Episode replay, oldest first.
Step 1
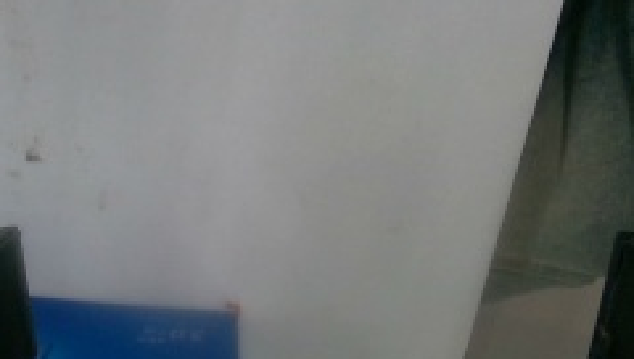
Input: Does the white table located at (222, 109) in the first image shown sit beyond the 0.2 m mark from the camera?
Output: Yes.
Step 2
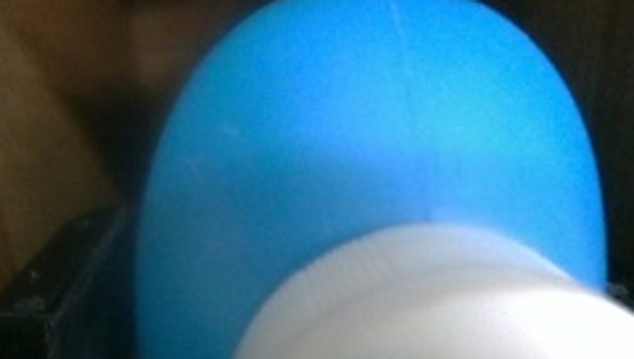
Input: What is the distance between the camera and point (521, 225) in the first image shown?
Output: The camera depth at point (521, 225) in the first image shown is 0.455 m.
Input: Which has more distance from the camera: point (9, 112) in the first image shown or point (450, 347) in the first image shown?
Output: Between point (450, 347) in the first image shown and point (9, 112) in the first image shown, the object deeper in the scene is point (450, 347) in the first image shown.
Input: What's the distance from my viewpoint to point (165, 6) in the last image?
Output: The distance between the camera and point (165, 6) in the last image comes out to 0.202 m.
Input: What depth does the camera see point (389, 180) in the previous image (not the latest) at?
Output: Measured from the camera, point (389, 180) in the previous image (not the latest) is 0.314 m away.
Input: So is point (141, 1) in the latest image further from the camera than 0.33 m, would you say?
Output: No.
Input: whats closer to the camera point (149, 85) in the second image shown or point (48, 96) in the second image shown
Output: Of point (149, 85) in the second image shown and point (48, 96) in the second image shown, the camera is closer to point (48, 96) in the second image shown.
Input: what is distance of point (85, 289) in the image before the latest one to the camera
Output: Point (85, 289) in the image before the latest one is at a depth of 0.302 m.
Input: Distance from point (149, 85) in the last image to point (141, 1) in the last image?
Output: The actual distance between point (141, 1) in the last image and point (149, 85) in the last image is close to 0.029 m.
